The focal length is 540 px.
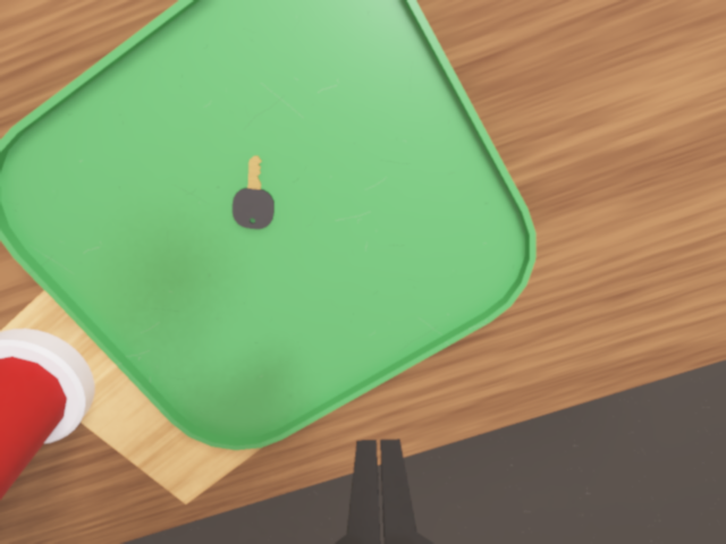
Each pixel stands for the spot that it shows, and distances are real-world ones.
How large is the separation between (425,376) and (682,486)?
1255 millimetres

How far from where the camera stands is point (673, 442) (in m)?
1.280

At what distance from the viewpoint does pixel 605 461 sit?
129.3 cm

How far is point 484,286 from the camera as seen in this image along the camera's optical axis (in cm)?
39.2

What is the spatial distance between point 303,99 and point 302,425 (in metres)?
0.242

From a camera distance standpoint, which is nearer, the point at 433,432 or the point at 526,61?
the point at 526,61

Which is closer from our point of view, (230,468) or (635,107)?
(635,107)

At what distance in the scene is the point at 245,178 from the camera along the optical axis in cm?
35.7

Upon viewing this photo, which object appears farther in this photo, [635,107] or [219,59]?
[635,107]

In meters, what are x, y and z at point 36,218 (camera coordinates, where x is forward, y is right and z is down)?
(0.361, -0.219, -0.036)

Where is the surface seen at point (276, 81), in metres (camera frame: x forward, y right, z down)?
(0.336, -0.054, -0.119)

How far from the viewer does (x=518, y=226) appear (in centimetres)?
37.6

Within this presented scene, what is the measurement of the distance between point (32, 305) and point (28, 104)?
5.54 inches

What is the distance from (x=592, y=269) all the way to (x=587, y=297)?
23 mm

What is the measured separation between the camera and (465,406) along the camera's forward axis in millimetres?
434

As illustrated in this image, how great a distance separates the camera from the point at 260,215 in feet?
1.191

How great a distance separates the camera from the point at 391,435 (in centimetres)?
44.2
